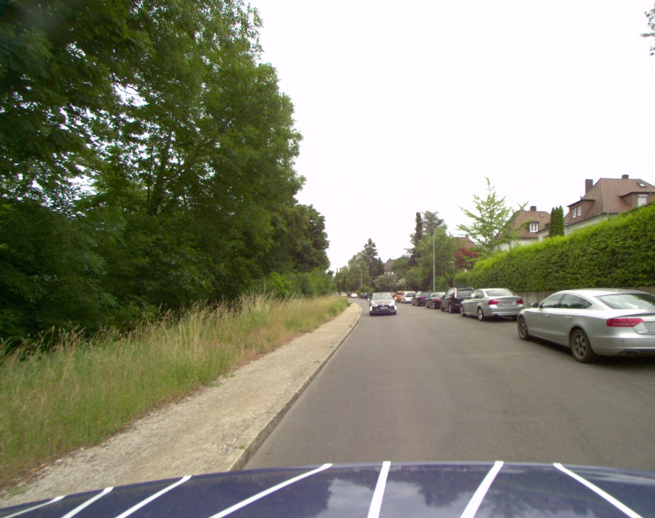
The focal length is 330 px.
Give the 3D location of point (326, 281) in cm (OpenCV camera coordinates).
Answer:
(16, 192, 2870)

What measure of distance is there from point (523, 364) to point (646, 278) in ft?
20.8

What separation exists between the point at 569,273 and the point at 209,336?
12.9 metres

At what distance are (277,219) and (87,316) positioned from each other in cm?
1488

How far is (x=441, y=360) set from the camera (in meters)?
6.95

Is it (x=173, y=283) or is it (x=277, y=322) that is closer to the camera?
(x=277, y=322)

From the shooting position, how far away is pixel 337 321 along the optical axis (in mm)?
17112

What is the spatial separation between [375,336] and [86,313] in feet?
26.6

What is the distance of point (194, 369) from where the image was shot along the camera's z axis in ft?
19.1

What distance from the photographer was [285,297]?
53.7 feet

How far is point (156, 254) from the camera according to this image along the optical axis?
476 inches

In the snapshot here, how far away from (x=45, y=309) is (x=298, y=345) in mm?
6680

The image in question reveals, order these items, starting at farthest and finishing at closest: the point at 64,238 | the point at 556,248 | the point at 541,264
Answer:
the point at 541,264 → the point at 556,248 → the point at 64,238

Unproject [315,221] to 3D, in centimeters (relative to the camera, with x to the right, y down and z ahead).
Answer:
(-86, -377, 3559)

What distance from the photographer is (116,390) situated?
4.46 m

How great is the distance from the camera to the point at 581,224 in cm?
3204

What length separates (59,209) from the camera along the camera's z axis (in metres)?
10.0

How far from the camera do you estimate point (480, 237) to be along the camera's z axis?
120 feet

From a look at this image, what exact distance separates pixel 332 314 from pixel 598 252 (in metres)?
12.3

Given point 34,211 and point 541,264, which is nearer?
point 34,211

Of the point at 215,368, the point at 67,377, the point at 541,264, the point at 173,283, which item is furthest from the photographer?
the point at 541,264

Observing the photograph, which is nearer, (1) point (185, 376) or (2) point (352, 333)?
(1) point (185, 376)

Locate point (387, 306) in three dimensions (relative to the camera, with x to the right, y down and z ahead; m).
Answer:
(3.78, 2.89, 19.93)
